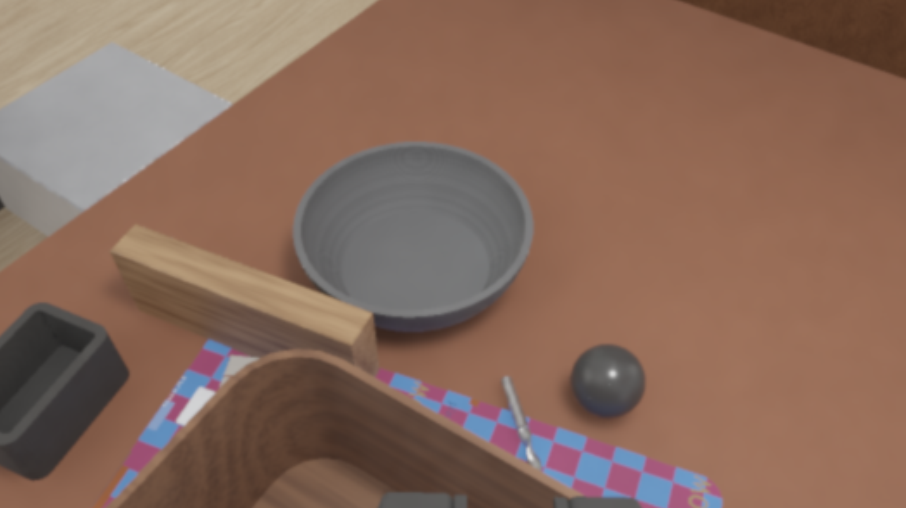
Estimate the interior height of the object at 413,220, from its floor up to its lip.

about 4 centimetres

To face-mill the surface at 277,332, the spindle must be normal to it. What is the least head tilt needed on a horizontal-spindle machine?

about 0°

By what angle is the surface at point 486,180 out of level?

about 74°

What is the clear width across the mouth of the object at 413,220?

about 13 centimetres

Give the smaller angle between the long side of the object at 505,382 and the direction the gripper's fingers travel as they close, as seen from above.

about 75°

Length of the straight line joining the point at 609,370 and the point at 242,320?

about 19 centimetres

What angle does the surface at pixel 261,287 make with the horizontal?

about 0°

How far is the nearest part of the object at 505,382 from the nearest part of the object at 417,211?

about 4 centimetres

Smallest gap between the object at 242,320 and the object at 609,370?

about 11 centimetres

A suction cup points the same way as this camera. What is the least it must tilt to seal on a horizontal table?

about 41°

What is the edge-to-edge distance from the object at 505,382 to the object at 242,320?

about 7 centimetres

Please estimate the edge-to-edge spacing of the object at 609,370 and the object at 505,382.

about 3 centimetres

